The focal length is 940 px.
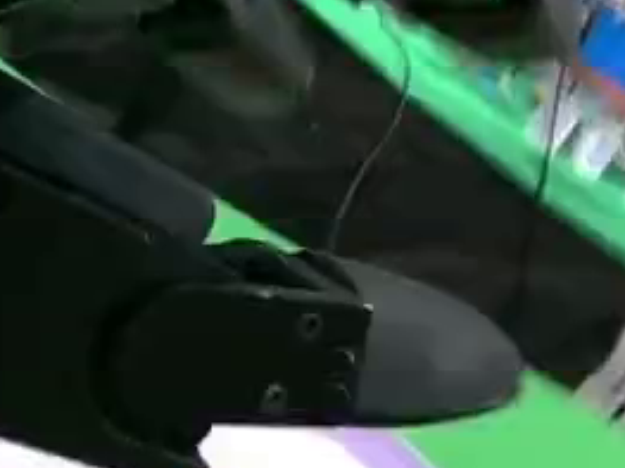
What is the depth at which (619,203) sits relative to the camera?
1.037 m

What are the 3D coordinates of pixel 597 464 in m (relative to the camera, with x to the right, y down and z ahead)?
(0.168, 0.136, 0.551)

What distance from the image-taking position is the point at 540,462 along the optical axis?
0.511 meters

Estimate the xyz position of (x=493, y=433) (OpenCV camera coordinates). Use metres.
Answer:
(0.097, 0.107, 0.506)

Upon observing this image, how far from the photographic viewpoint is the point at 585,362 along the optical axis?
1097mm

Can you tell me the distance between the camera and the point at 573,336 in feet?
3.568

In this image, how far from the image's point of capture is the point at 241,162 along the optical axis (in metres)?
1.056

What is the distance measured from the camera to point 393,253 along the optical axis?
3.534ft

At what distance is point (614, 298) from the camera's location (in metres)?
1.067

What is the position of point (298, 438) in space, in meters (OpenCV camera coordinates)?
(-0.005, 0.080, 0.380)

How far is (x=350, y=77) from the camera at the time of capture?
39.92 inches

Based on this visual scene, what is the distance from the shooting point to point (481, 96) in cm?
108.0
